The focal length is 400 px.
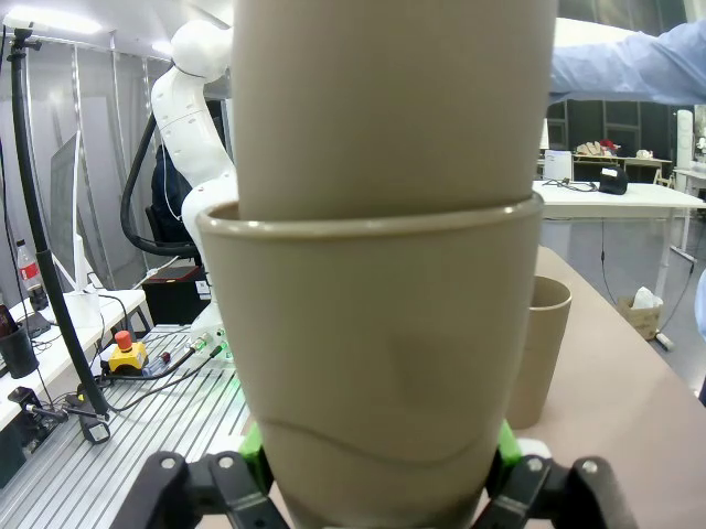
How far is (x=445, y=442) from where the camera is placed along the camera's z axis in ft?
0.260

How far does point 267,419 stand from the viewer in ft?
0.275

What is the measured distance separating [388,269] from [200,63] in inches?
31.06

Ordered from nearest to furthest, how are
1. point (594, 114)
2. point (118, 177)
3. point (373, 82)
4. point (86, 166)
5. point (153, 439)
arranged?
point (373, 82)
point (153, 439)
point (86, 166)
point (118, 177)
point (594, 114)

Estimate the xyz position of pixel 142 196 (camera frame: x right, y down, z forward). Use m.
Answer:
(-2.578, -1.023, 4.320)

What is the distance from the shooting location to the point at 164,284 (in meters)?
2.166

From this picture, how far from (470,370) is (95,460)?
0.761m

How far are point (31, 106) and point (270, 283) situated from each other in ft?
12.359

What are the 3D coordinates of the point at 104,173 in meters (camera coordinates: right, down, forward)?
(-2.618, -1.122, 3.490)

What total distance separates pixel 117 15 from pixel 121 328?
377.5 centimetres

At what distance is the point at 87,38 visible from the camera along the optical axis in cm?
278.7

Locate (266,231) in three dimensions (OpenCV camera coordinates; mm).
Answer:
(-14, -8, 62)

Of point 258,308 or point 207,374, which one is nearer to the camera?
point 258,308

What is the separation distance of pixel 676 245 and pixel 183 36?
5.114m

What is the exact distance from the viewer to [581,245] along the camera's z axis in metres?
3.655

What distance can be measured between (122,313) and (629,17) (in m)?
7.178

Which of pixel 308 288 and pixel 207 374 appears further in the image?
pixel 207 374

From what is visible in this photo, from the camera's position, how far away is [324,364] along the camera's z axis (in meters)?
0.070

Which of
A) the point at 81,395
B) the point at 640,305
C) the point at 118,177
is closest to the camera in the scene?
the point at 81,395

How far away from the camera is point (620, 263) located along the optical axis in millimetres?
3125

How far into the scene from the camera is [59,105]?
263.0 cm

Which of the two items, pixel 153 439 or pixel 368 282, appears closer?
pixel 368 282

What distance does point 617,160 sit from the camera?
4999mm
